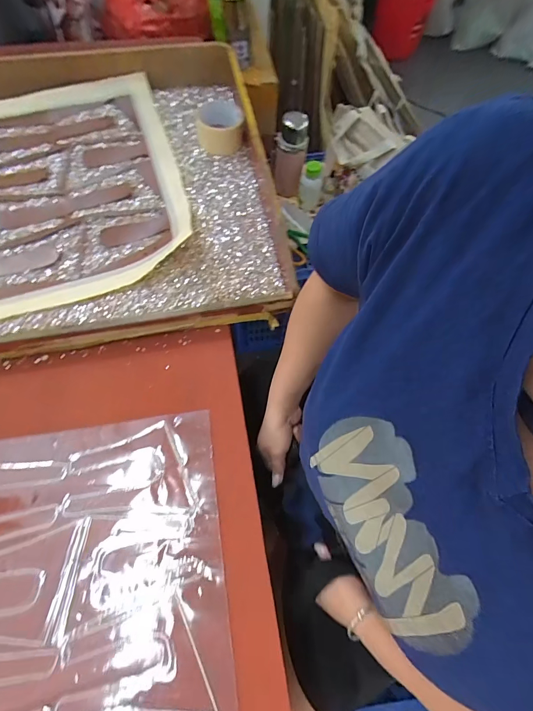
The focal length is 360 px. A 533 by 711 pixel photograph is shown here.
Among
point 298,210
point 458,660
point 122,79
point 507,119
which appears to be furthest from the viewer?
point 298,210

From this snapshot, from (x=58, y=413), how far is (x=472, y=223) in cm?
53.5

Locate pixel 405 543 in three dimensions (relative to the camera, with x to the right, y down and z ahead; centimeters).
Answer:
(9.3, 12.6, 24.0)

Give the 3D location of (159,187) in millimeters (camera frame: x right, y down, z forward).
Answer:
(-195, -305, 648)

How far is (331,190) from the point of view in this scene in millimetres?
1003

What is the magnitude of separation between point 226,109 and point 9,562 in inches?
31.13

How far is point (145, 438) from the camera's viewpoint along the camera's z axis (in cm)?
47.6

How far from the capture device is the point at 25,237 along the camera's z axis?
1.927 feet

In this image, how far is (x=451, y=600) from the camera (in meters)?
0.211

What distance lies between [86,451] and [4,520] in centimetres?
11.5

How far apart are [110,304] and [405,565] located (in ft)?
1.623

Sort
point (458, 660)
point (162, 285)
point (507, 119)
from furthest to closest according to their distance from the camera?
point (162, 285) > point (458, 660) > point (507, 119)

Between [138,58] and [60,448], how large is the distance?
0.757 meters

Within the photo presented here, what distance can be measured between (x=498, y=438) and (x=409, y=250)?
0.118 meters

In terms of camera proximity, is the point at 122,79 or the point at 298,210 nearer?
the point at 122,79

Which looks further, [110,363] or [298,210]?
[298,210]

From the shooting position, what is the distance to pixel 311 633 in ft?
1.582

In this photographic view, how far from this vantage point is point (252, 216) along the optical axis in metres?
0.625

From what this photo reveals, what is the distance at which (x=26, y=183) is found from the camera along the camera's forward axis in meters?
0.645

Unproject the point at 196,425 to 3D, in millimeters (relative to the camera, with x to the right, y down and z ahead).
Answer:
(-95, 96, 488)

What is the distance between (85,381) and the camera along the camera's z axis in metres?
0.515

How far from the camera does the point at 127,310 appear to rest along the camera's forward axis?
0.537 meters

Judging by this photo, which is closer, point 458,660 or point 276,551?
point 458,660
